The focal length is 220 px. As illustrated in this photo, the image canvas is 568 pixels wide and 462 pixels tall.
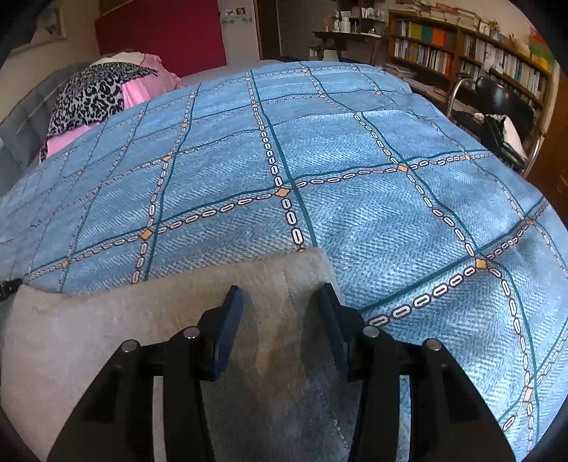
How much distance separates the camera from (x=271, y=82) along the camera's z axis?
1.226 feet

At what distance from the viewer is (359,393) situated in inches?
3.22

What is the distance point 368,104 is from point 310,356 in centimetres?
37.5

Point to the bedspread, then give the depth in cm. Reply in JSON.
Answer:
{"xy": [355, 160], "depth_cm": 20.3}

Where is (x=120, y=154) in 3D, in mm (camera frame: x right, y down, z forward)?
(-288, -146, 297)

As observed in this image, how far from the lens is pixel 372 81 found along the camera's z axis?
0.376m

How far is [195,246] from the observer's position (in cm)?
15.8

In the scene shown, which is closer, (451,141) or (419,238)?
(419,238)

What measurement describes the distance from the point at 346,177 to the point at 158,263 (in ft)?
0.574

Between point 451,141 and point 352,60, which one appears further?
point 352,60

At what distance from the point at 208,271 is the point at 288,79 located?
0.436 m

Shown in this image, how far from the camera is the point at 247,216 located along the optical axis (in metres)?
0.169

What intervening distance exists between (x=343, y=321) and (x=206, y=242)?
0.115 metres

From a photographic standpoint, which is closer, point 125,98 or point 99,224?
point 99,224

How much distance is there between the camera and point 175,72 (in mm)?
2129

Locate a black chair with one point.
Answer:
[497, 107]

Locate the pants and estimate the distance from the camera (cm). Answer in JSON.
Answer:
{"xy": [107, 327], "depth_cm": 10.3}

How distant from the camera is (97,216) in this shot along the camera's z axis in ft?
0.644

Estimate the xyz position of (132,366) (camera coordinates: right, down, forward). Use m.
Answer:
(-0.052, 0.046, 0.053)

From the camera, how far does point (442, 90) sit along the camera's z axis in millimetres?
1178
